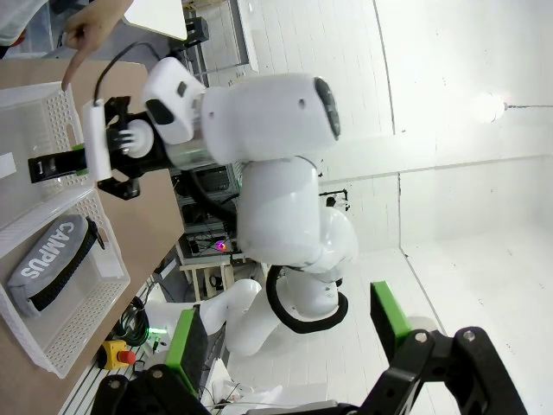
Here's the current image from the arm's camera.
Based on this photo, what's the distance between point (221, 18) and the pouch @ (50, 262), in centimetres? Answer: 390.8 cm
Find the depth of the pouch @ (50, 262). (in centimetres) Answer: 40.7 cm
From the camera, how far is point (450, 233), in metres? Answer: 4.265 m
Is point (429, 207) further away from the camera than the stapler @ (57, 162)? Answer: yes
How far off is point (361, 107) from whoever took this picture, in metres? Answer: 3.692 m
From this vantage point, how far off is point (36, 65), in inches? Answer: 16.7 in
